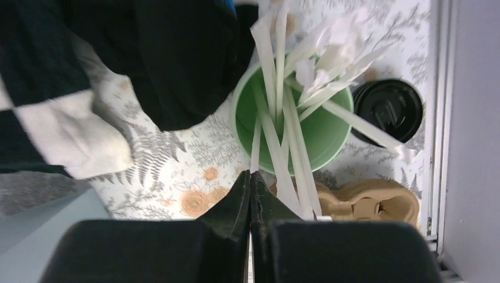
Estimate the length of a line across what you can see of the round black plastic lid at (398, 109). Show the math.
True size ≈ 9.1 cm
Edge pixels: (360, 86), (420, 122)
Apparent size = √((420 − 360)² + (122 − 86)²) = 70 px
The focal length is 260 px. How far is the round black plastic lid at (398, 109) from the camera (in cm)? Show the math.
Depth = focal length × true size / apparent size = 260 × 9.1 / 70 = 33.8 cm
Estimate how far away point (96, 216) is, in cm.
37.0
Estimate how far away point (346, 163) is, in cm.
40.0
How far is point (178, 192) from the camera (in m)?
0.393
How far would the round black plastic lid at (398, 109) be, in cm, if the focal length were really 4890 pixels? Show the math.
Depth = focal length × true size / apparent size = 4890 × 9.1 / 70 = 635.7 cm
